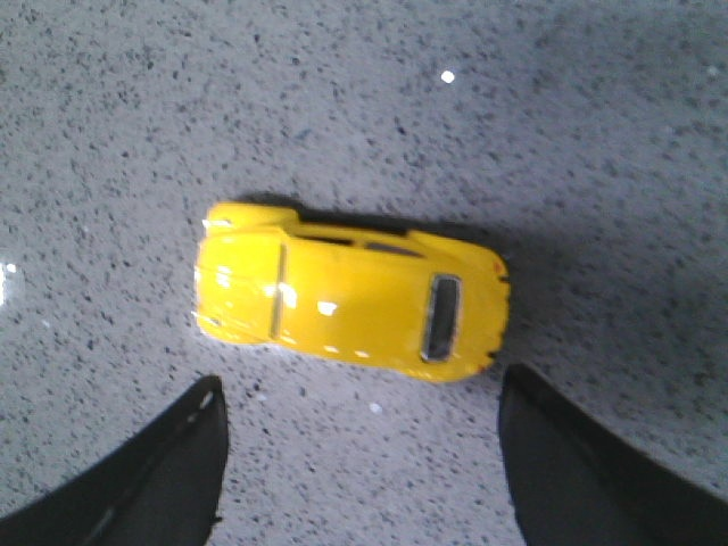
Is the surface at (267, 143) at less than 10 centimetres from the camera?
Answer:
no
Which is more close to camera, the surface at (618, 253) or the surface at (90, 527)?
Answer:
surface at (90, 527)
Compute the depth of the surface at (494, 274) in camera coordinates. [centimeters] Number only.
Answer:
17.6
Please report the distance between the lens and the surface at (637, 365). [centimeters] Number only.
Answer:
18.5
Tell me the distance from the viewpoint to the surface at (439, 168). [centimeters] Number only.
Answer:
19.3
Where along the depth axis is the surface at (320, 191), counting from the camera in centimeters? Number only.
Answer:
20.1
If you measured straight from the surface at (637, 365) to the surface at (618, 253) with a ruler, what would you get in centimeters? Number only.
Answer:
3.8
